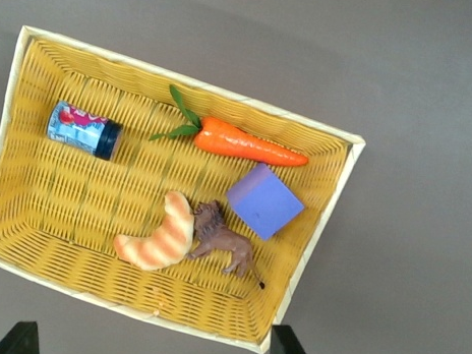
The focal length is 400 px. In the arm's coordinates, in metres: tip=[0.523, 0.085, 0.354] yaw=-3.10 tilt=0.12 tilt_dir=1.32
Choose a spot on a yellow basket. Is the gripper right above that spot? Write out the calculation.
Yellow basket: at (58, 202)
Where the gripper would land: (182, 173)
Error right in the image ≈ -0.165 m
Error up in the image ≈ -0.039 m
Image right, in the arm's axes = (cos(yaw), sin(yaw)) = (cos(-3.10), sin(-3.10)) = (-0.999, -0.042)
Image up, in the arm's axes = (-sin(yaw), cos(yaw)) = (0.042, -0.999)
Move = error right × image right + error up × image up = -0.165 × (-0.999, -0.042) + (-0.039) × (0.042, -0.999) = (0.163, 0.046) m
Target = tip + move = (0.523, 0.085) + (0.163, 0.046) = (0.686, 0.131) m
Distance to move = √(0.163² + 0.046²) = 0.169 m
Lined up (within 0.02 m)? 0.169 ≥ 0.02, so no
